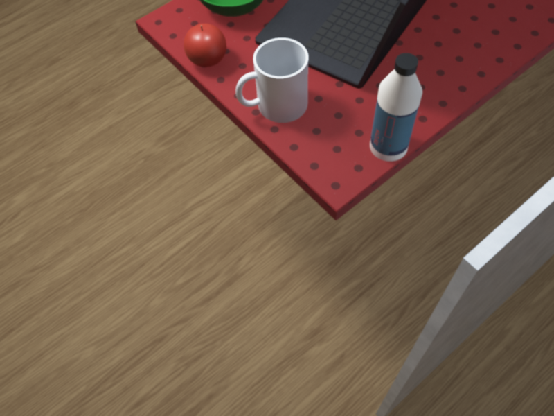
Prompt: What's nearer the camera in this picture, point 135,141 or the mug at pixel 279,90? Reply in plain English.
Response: When point 135,141 and the mug at pixel 279,90 are compared by distance to the camera, the closer is the mug at pixel 279,90.

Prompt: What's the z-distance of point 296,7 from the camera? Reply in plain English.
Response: Looking through the camera, point 296,7 is about 42.4 in away.

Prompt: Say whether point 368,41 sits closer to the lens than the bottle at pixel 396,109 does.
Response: Nope.

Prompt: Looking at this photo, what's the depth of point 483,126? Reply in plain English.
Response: Point 483,126 appears at a camera distance of 71.8 in.

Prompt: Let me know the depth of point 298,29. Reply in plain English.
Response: The camera is separated from point 298,29 by 41.2 in.

